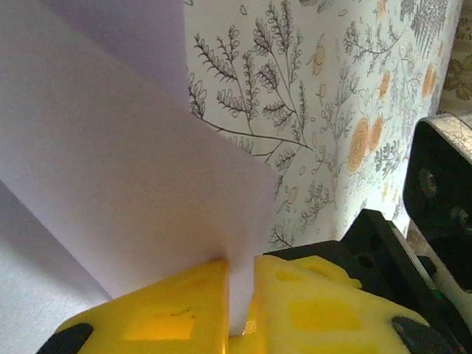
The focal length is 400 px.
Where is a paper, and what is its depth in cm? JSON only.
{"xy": [137, 187], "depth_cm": 9.0}
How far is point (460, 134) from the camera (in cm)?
11.5
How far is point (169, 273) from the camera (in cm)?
9.5
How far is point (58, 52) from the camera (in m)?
0.076
